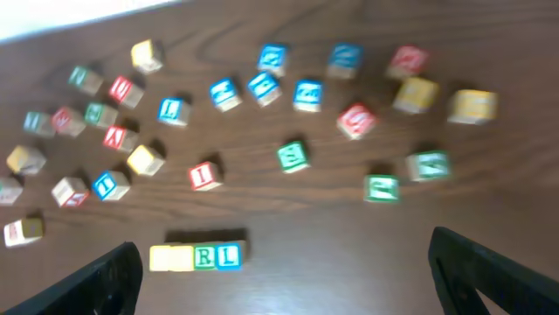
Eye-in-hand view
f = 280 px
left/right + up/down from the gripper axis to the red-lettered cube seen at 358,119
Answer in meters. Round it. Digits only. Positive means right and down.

[0.10, 0.03]

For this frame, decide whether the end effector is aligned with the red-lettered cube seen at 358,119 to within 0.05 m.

No

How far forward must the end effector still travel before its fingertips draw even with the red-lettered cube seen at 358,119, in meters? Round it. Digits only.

0.26

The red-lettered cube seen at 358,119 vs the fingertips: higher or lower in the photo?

Higher

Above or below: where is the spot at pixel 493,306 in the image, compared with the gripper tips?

Below

